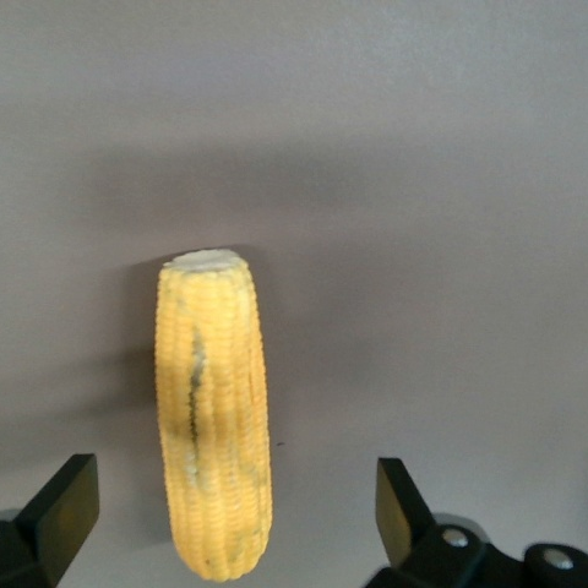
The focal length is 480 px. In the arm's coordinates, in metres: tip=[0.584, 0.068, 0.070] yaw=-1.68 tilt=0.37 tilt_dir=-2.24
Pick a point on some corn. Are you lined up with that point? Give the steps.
Corn: at (214, 415)
Spot straight below the gripper: (220, 419)
Gap right in the picture: about -0.002 m
Gap up in the picture: about 0.002 m
Picture right, in the arm's axes = (cos(yaw), sin(yaw)) = (cos(-1.68), sin(-1.68)) = (-0.109, -0.994)
Picture up, in the arm's axes = (-sin(yaw), cos(yaw)) = (0.994, -0.109)
Move = gap right * picture right + gap up * picture up = -0.002 * (-0.109, -0.994) + 0.002 * (0.994, -0.109) = (0.002, 0.002) m
Target = tip + move = (0.584, 0.068) + (0.002, 0.002) = (0.586, 0.070) m
Length of the move = sqrt(0.002^2 + 0.002^2) = 0.003 m
Lined up (within 0.02 m)? 0.003 < 0.02, so yes
